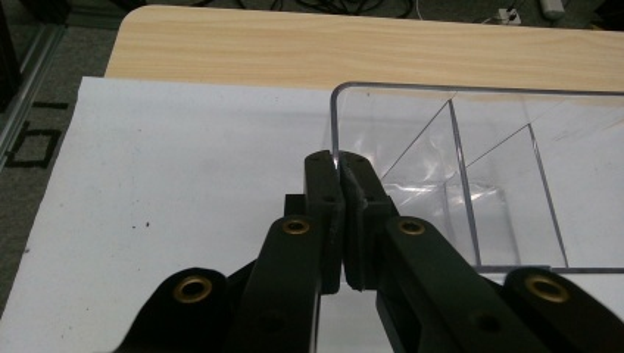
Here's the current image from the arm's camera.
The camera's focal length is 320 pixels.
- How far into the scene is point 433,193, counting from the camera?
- 0.21 m from the camera.
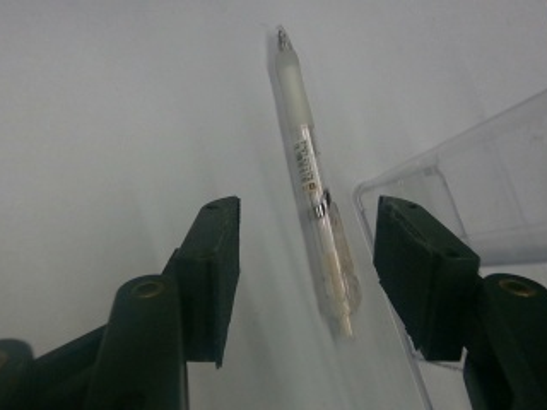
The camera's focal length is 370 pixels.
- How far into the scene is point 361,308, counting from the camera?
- 0.17 m from the camera.
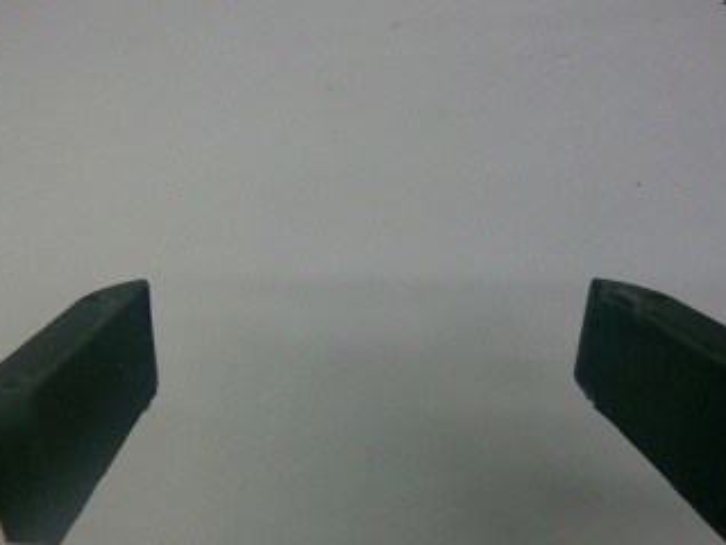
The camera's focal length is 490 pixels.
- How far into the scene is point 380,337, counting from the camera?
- 0.16 m from the camera.
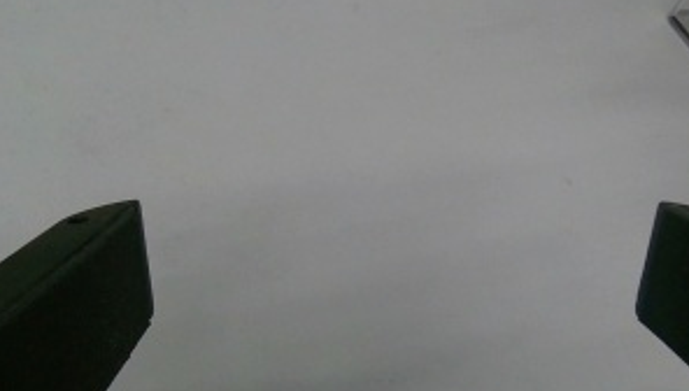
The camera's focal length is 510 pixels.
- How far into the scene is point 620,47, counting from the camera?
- 0.21 m from the camera.
